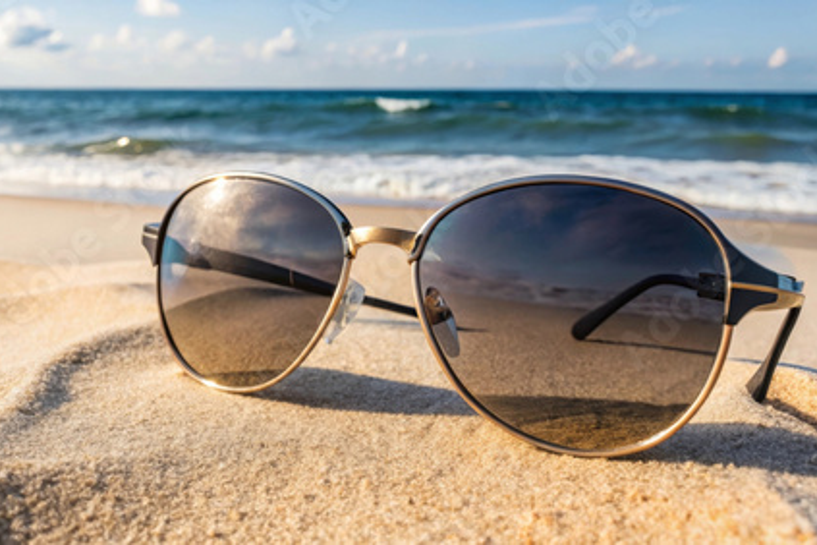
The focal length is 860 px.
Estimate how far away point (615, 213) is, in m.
0.16
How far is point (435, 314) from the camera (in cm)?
17.5
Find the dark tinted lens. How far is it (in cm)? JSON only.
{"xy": [566, 296], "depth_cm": 17.4}
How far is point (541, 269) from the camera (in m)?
0.17
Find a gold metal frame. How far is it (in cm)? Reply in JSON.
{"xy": [416, 254], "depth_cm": 17.5}
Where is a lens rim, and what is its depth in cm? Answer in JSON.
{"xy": [574, 182], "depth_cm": 16.4}
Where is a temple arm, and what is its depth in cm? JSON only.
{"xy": [255, 269], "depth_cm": 19.7}
